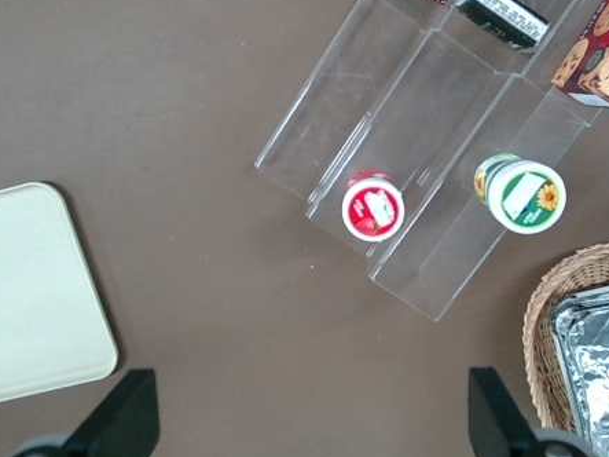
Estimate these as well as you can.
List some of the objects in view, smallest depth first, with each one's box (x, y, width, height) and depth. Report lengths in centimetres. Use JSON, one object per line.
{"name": "green white round container", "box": [474, 153, 92, 81], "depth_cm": 39.3}
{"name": "red white round container", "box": [341, 169, 63, 73], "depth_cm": 42.2}

